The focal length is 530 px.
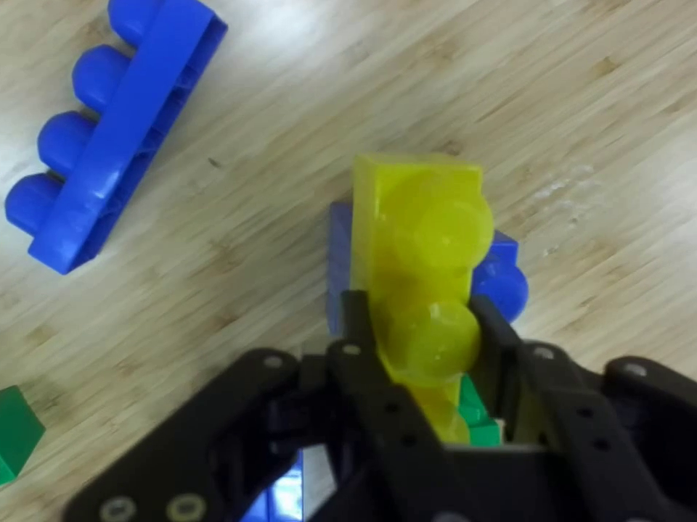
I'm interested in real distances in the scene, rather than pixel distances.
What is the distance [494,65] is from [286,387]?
0.655 ft

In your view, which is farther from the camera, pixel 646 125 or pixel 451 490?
pixel 646 125

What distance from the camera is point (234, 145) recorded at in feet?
0.801

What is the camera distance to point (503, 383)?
13.8 cm

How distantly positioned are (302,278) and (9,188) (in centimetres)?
14.0

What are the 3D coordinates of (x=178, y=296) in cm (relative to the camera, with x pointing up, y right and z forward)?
(-1.8, -8.5, 26.4)

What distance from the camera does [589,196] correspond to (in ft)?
0.917

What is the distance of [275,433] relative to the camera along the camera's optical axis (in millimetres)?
116

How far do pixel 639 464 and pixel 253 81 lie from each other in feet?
0.683

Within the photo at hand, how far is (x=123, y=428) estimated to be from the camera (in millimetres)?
284

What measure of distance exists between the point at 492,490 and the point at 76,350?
0.240 m

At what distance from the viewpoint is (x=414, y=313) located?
5.97 inches

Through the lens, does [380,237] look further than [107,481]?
Yes

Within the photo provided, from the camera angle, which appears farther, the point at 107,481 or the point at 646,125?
the point at 646,125

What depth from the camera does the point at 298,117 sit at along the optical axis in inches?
9.66

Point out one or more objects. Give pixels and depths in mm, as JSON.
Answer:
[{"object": "slim blue brick", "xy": [115, 138], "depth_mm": 206}]

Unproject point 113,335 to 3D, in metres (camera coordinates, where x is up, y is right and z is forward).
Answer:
(-0.038, -0.119, 0.265)

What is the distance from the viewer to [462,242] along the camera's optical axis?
15.1 cm
